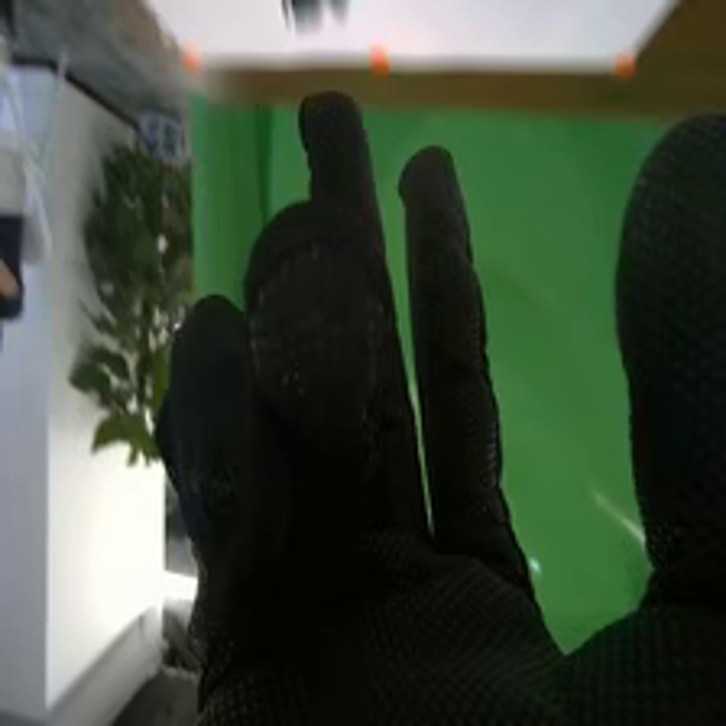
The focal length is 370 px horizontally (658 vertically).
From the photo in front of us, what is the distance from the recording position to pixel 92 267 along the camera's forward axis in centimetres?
249.1

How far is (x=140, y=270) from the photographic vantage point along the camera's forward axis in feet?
8.177

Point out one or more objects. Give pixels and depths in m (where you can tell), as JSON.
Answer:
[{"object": "bright green cloth", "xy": [559, 325], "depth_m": 1.088}, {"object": "leafy green plant", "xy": [121, 267], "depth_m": 2.486}, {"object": "white sheet", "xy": [445, 24]}]

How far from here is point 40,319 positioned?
2279mm

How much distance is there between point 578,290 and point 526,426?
274 mm

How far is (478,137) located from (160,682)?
11.845 ft

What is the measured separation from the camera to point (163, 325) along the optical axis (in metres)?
2.659

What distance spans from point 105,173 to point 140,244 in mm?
443

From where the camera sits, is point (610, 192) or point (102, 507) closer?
point (610, 192)

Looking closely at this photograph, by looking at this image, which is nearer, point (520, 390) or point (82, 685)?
point (520, 390)

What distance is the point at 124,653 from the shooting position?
2.908 meters

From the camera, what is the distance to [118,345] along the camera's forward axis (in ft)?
8.403

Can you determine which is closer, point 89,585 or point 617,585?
point 617,585

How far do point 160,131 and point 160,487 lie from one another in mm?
1689

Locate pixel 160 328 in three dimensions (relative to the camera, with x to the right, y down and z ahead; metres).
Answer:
(-1.505, -0.129, 2.659)

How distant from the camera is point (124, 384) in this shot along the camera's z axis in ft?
8.467

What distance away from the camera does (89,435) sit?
2550 millimetres

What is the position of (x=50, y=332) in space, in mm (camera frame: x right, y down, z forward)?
(-1991, -99, 2283)
